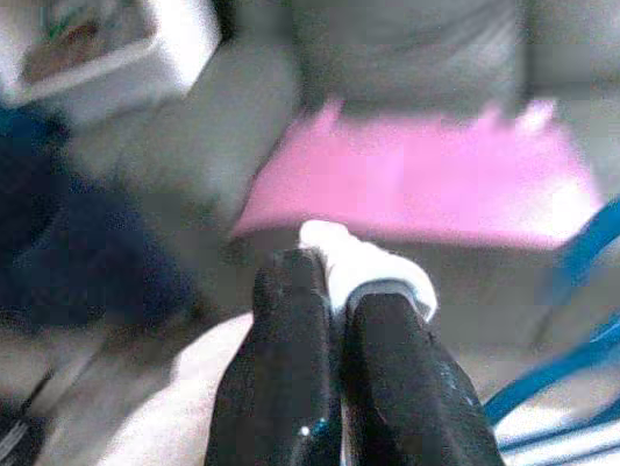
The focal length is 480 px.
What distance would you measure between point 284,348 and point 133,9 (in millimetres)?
1006

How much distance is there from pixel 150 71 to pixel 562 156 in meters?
0.75

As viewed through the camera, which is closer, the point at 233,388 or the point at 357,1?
the point at 233,388

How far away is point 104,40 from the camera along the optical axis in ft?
2.90

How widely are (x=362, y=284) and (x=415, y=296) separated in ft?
0.03

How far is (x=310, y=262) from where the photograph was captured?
0.284 ft

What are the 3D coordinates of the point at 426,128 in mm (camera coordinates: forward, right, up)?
(969, 234, 209)

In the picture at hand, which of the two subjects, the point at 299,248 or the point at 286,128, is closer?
the point at 299,248

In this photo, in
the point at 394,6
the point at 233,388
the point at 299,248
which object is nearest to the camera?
the point at 233,388

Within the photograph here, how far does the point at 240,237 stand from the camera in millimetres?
791

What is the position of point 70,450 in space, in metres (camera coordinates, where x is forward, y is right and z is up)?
(0.951, -0.498, -0.451)

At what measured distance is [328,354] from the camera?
2.55 inches

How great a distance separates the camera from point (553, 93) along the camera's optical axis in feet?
3.25

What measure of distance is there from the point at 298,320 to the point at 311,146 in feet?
2.87

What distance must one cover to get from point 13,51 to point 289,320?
3.505ft

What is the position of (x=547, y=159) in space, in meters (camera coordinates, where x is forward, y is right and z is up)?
(0.849, 0.417, 0.130)

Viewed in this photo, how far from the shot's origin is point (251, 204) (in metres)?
0.82

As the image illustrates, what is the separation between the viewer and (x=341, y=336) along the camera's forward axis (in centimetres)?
7.8

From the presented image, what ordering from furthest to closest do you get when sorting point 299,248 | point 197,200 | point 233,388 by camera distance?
point 197,200
point 299,248
point 233,388

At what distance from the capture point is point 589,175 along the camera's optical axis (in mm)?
808

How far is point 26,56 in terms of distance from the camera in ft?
2.94

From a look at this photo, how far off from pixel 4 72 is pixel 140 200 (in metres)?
0.37

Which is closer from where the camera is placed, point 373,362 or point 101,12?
point 373,362
